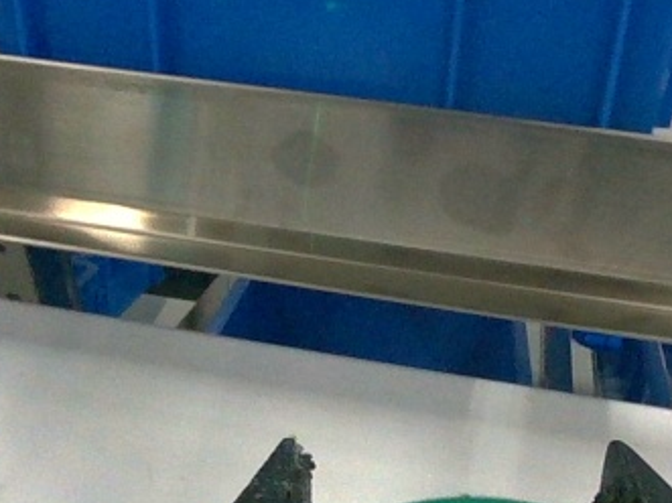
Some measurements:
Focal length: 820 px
**Question:** Work out how far the white table seen at column 118, row 471 is from the spot at column 135, row 386.
A) 0.04 m
B) 0.06 m
**Answer:** B

**Question:** Depth to the spot at column 269, row 400, please.
A) 0.26 m
B) 0.46 m
**Answer:** B

**Question:** Pick the nearer of the spot at column 135, row 386 and the spot at column 636, row 78.
A) the spot at column 636, row 78
B) the spot at column 135, row 386
**Answer:** A

**Question:** In this image, which is closer: the white table seen at column 118, row 471 or the spot at column 240, row 1?
A) the spot at column 240, row 1
B) the white table seen at column 118, row 471
**Answer:** A

**Question:** Could you estimate how far the spot at column 498, row 291 is from the camera?
A) 0.41 m
B) 0.22 m
**Answer:** A

**Question:** Estimate depth: the spot at column 171, row 447.
A) 0.22 m
B) 0.11 m
C) 0.88 m
D) 0.44 m
**Answer:** D

**Question:** Work out how far the spot at column 522, row 449 is from the camera's viewpoint.
A) 0.43 m
B) 0.67 m
**Answer:** A

